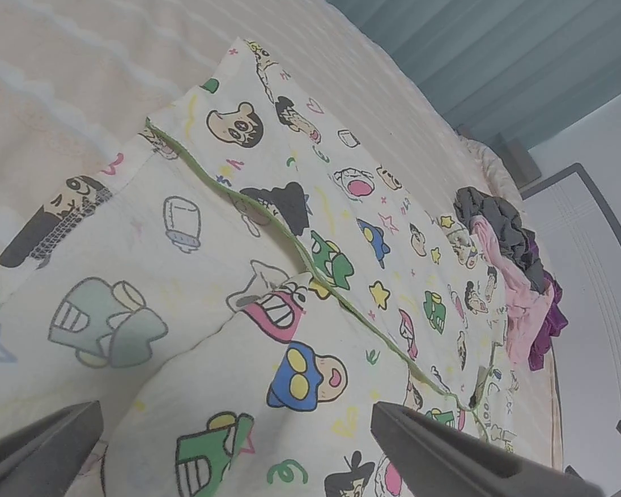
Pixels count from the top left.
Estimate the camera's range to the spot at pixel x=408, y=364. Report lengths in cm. 23.2
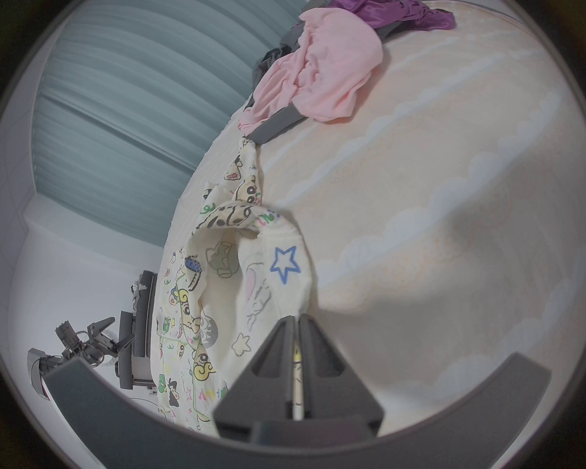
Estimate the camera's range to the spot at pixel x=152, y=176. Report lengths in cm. 124.5
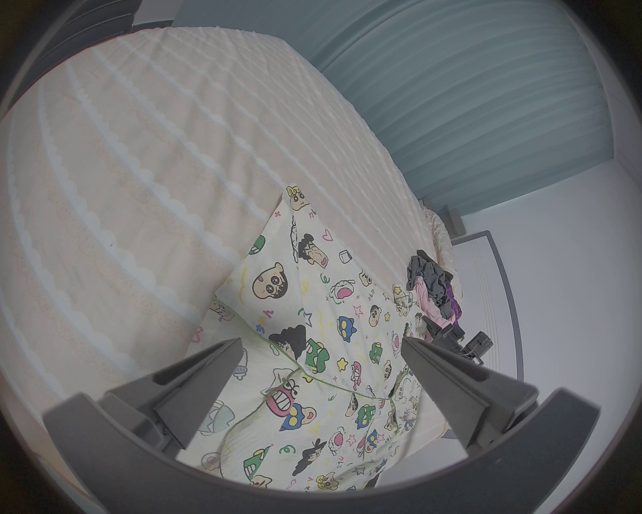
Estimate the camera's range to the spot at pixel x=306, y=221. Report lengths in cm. 28.3
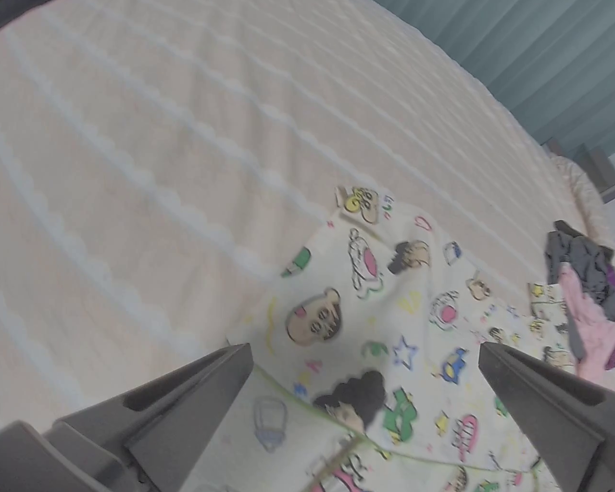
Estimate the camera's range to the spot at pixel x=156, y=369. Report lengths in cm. 15.2
